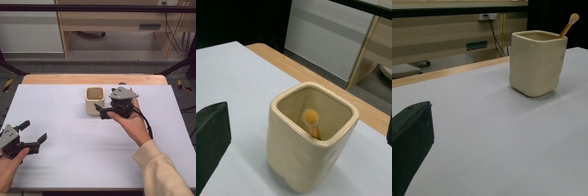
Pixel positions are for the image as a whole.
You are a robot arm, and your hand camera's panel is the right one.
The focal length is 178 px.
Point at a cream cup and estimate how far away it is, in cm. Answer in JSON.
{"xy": [536, 62], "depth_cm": 29.6}
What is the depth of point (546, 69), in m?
0.31
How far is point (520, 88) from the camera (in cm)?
34.1
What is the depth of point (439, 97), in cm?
33.5
